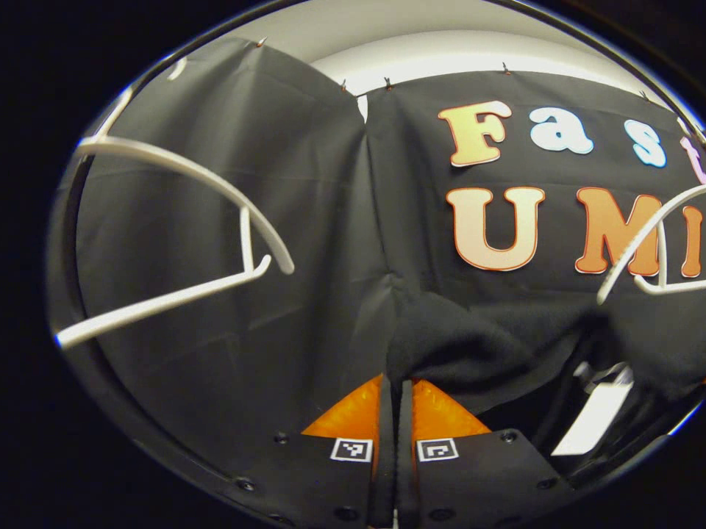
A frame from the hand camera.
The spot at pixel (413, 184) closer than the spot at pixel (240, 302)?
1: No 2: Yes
1: No
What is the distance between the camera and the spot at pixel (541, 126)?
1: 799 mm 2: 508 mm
2: 508 mm
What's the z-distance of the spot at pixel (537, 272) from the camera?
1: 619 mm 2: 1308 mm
1: 619 mm
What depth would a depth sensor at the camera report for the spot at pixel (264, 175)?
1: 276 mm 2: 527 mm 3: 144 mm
2: 527 mm
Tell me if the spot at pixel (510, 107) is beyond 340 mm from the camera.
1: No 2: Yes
2: Yes
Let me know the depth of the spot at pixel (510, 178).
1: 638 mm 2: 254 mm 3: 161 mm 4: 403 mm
1: 638 mm
